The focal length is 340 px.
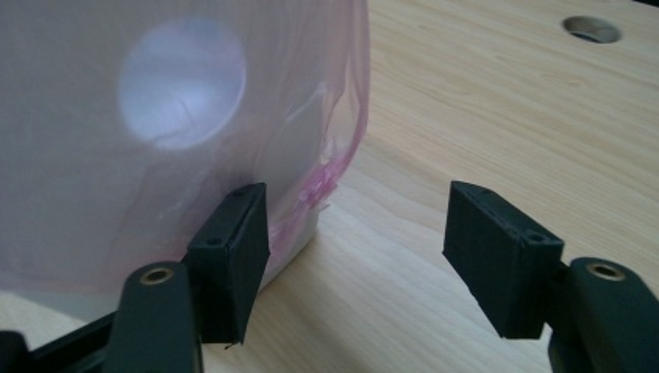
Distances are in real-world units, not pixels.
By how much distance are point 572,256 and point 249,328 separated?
0.166m

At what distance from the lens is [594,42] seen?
296 millimetres

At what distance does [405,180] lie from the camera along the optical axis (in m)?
0.204

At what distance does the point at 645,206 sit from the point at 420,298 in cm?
14.7

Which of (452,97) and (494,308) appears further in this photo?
(452,97)

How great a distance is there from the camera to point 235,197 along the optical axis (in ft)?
0.301

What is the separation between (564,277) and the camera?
0.069m

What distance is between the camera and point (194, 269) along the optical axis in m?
0.068

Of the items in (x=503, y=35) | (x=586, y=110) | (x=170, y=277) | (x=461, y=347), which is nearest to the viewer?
(x=170, y=277)

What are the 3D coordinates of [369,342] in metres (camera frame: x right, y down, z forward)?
(0.018, 0.069, 0.149)

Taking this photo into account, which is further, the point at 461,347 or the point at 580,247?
the point at 580,247

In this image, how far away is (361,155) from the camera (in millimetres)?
216

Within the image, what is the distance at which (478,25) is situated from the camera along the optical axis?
1.030ft

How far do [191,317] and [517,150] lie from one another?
0.224 metres

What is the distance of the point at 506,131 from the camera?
0.230 m

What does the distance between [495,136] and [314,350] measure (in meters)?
0.177

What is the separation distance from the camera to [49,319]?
15.5cm

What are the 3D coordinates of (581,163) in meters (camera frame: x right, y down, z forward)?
(0.159, -0.015, 0.213)

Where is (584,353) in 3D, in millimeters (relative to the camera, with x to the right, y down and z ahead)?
(47, 31, 62)

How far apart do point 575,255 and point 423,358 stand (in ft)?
0.327

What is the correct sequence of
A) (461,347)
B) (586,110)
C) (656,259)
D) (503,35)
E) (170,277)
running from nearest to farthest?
1. (170,277)
2. (461,347)
3. (656,259)
4. (586,110)
5. (503,35)
